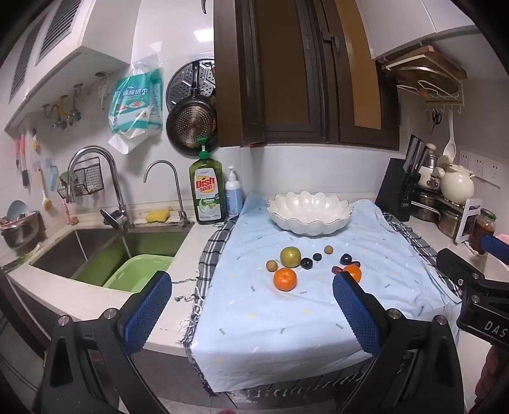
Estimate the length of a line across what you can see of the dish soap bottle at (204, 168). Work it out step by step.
Actual span ≈ 29.1 cm
Edges: (201, 138), (211, 223)
Apparent span = √((211 − 201)² + (223 − 138)²) = 86 px
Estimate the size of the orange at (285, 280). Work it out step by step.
Actual span ≈ 4.6 cm
Edges: (285, 267), (285, 291)
Apparent span = 291 − 267 = 24 px
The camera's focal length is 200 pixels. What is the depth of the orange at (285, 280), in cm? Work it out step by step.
Distance from the camera = focal length × actual span ÷ apparent span = 200 × 4.6 ÷ 24 = 38.3 cm
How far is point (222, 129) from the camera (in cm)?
40.7
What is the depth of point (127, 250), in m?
0.701
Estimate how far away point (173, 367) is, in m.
0.266
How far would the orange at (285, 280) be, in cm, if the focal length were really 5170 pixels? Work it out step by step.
Distance from the camera = focal length × actual span ÷ apparent span = 5170 × 4.6 ÷ 24 = 990.9 cm
